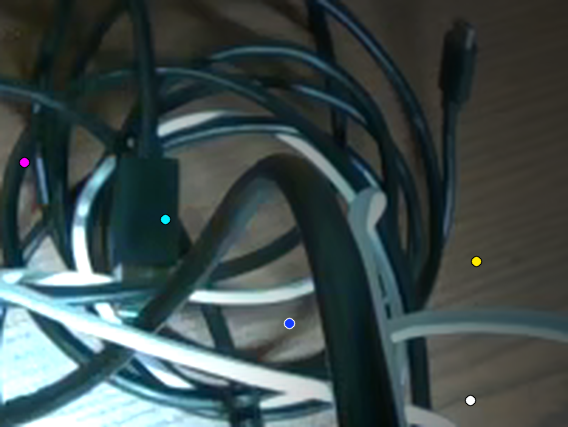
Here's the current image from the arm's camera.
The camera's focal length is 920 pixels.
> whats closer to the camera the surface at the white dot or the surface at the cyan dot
surface at the cyan dot
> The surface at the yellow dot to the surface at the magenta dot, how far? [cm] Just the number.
15.3
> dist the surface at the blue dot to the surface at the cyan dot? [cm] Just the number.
6.4
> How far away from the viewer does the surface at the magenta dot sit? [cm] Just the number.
26.1
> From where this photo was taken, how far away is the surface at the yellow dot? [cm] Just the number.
31.8
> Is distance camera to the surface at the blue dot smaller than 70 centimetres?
yes
